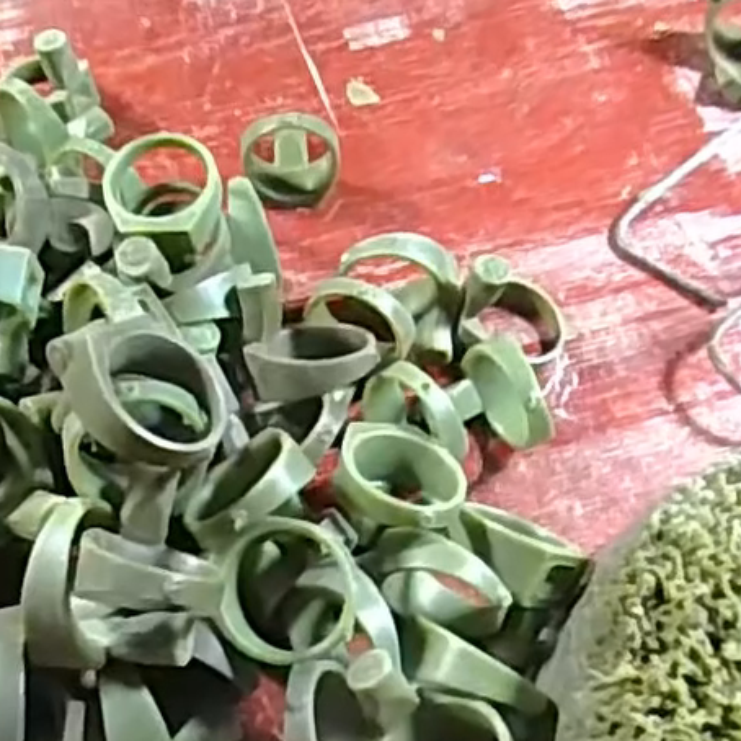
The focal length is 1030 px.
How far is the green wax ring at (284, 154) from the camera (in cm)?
25.0
